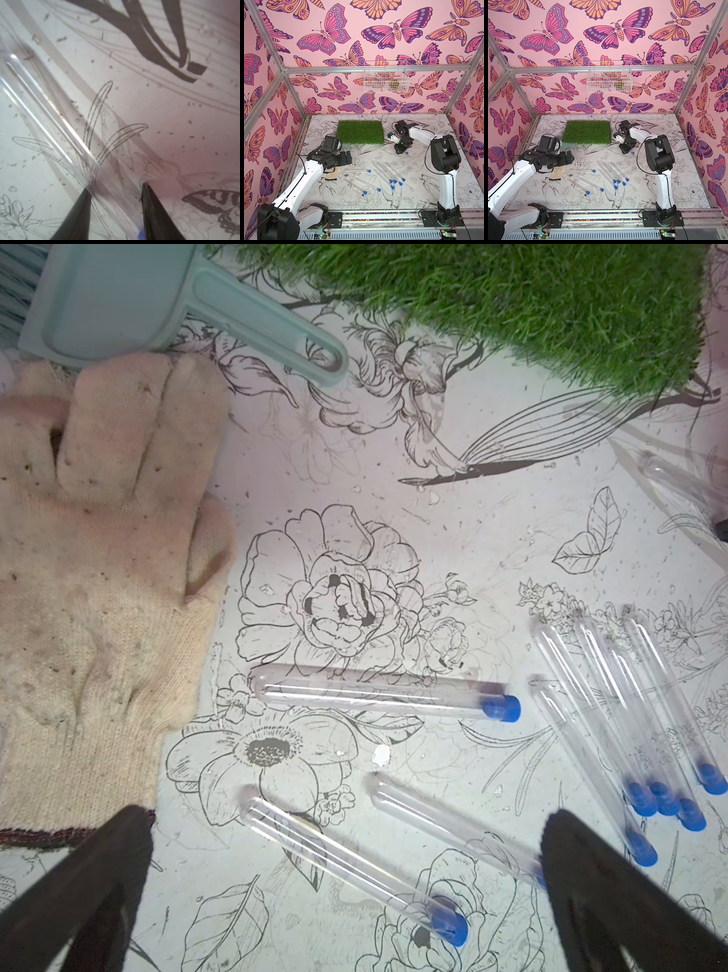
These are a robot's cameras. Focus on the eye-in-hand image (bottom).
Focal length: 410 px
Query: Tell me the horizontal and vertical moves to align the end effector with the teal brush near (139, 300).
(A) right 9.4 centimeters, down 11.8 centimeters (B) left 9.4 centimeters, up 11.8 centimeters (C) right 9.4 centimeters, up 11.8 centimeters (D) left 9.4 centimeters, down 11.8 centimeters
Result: B
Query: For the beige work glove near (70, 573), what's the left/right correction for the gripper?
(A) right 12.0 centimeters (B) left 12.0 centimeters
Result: B
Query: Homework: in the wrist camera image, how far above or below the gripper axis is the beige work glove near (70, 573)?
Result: up 1.9 centimeters
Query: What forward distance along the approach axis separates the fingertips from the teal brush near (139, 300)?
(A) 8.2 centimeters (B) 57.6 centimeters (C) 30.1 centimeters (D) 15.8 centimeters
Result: D
